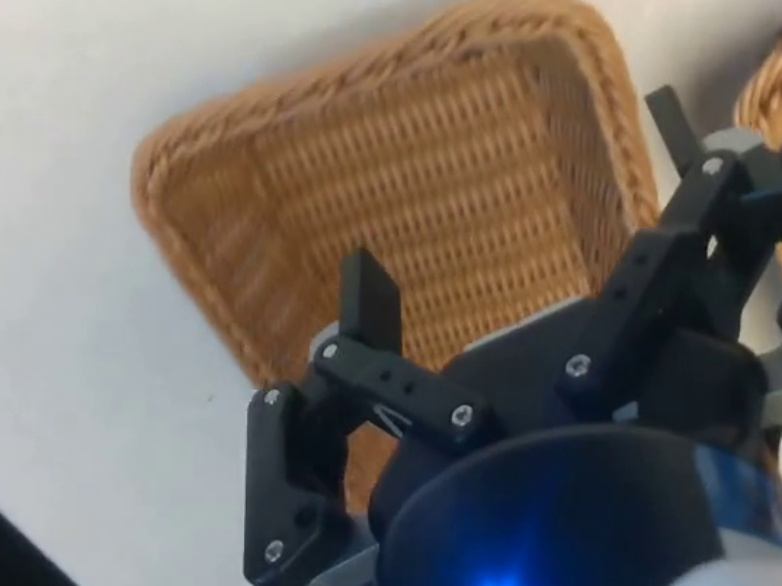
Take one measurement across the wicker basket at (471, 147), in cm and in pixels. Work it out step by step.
Physical span ≈ 19.7 cm
Edges: (187, 287), (637, 114)
Apparent span = √((637 - 187)² + (287 - 114)²) = 482 px
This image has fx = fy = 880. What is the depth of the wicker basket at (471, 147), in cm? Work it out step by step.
Distance = focal length · physical span / apparent span = 880 · 19.7 / 482 = 36.0 cm
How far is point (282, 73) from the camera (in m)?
0.385
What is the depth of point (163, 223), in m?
0.359
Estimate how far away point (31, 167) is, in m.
0.418
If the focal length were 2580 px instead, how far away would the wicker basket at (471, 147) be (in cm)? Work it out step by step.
Distance = focal length · physical span / apparent span = 2580 · 19.7 / 482 = 105.4 cm
